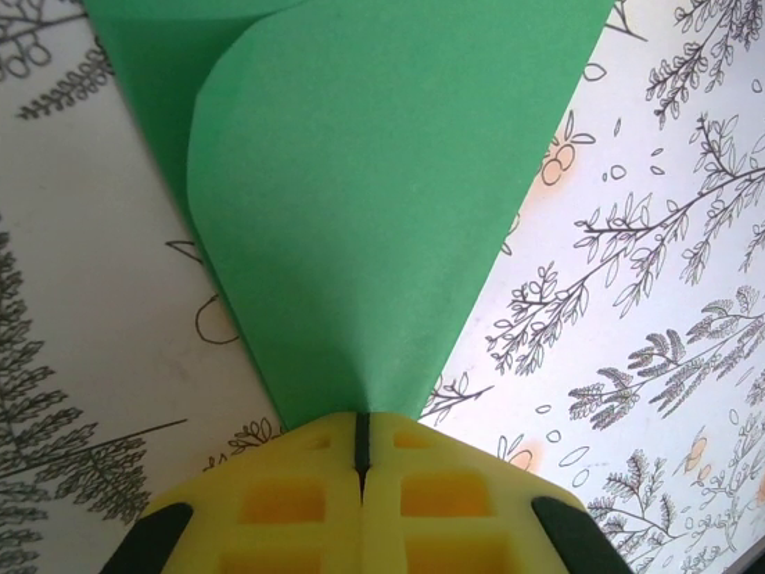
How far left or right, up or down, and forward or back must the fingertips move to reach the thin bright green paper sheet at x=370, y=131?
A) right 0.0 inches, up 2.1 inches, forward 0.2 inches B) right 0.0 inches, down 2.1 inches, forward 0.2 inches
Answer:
A
